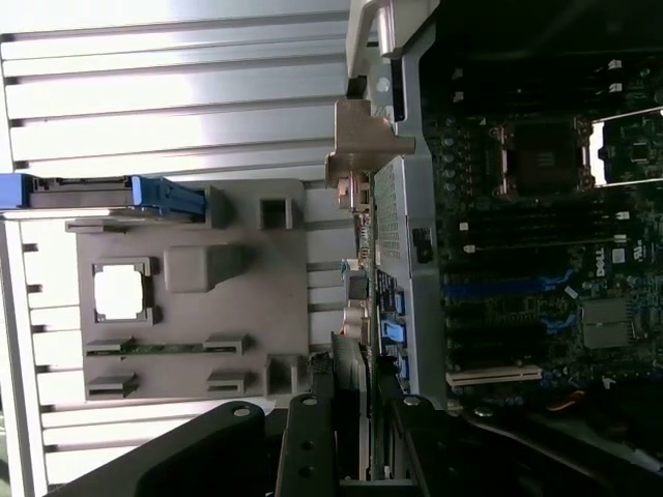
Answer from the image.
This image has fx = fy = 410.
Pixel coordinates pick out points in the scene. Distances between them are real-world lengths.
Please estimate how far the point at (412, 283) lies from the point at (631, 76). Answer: ~0.332 m
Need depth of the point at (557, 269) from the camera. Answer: ~0.381 m
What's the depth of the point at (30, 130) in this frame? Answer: ~0.391 m
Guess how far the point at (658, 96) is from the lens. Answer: ~0.373 m
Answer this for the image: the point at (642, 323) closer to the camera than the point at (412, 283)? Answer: No
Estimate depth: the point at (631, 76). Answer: ~0.376 m
